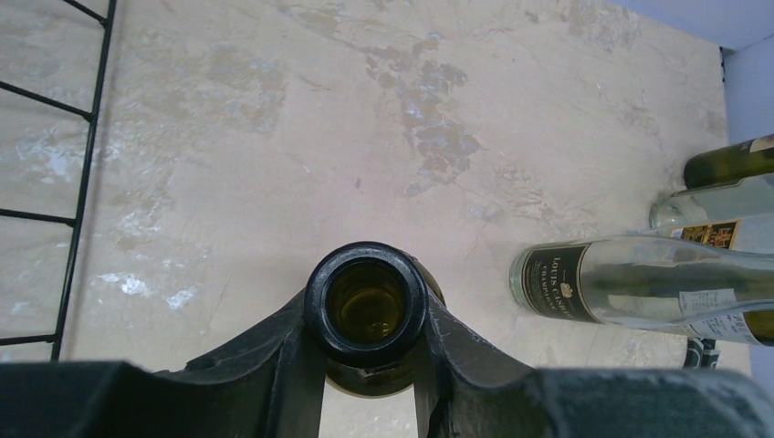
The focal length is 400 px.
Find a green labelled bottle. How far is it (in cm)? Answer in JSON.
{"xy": [653, 283], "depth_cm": 30.4}
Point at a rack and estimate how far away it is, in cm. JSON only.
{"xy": [73, 223], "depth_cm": 31.1}
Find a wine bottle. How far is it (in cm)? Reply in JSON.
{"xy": [743, 160], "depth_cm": 52.1}
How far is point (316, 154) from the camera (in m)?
0.393
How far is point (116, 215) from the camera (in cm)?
32.5
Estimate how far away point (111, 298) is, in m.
0.317
